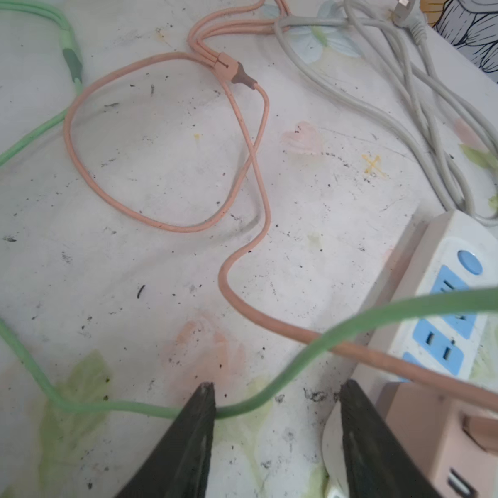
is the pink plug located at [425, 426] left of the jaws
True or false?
False.
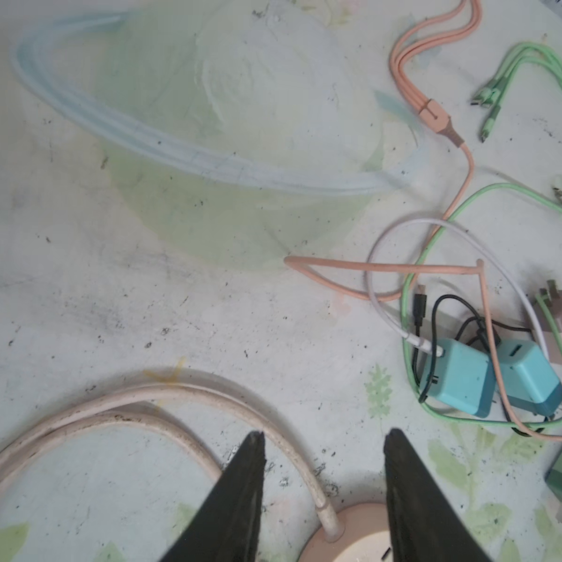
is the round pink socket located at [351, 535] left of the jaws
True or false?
False.
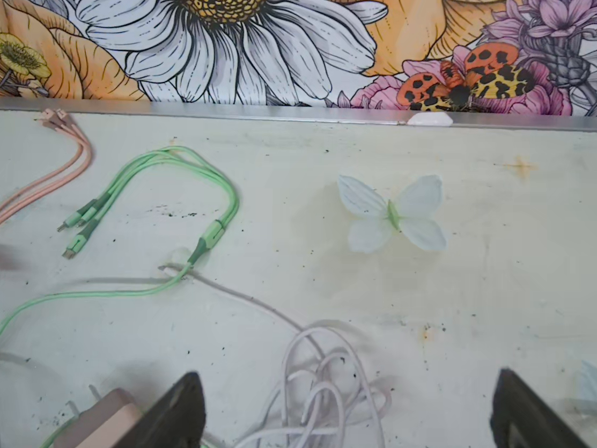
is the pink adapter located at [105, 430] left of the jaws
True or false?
True.
